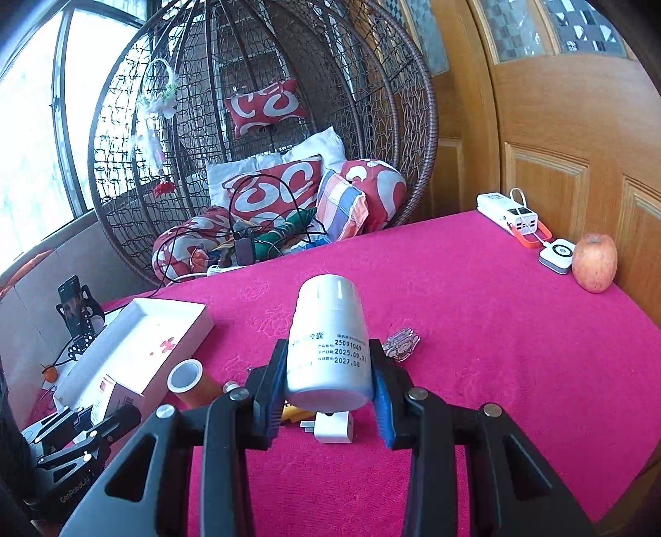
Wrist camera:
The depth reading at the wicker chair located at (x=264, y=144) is 0.986 metres.
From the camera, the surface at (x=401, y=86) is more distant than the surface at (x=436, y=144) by 0.080 metres.
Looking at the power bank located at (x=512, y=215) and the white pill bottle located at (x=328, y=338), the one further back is the power bank.
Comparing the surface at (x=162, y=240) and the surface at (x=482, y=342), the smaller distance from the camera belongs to the surface at (x=482, y=342).
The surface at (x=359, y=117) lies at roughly 0.791 metres from the camera.
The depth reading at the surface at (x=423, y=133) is 0.518 metres.
